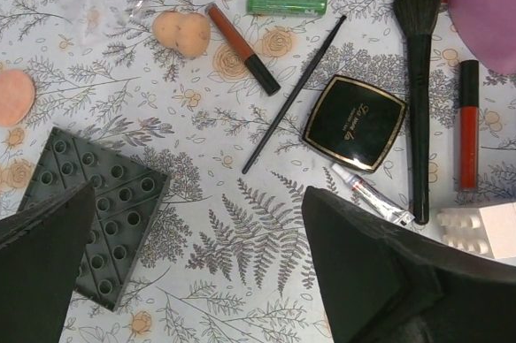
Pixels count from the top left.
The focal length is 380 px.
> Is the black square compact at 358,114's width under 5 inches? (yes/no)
yes
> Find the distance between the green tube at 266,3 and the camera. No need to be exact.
13 inches
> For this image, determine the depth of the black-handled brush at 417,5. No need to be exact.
12 inches
